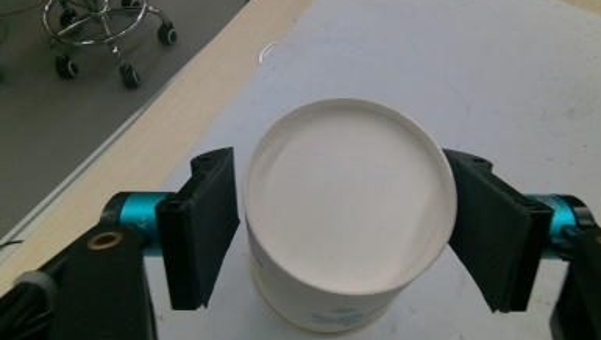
(1) Could you check if the spot at pixel [459, 95] is closer to the camera than 53 centimeters?
Solution: Yes
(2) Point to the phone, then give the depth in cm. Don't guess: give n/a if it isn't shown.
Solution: n/a
(3) The spot at pixel [458, 278] vs the top cup at [348, 216], which is nearer the lens? Reply in plain English. Don't guess: give n/a if it isn't shown.
Solution: The top cup at [348, 216] is closer.
